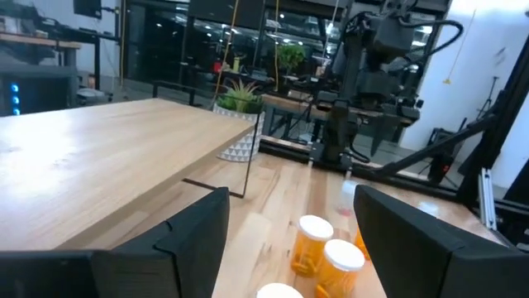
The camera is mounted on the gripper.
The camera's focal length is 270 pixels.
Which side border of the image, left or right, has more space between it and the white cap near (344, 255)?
left

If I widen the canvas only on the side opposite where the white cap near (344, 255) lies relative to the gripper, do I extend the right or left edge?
left

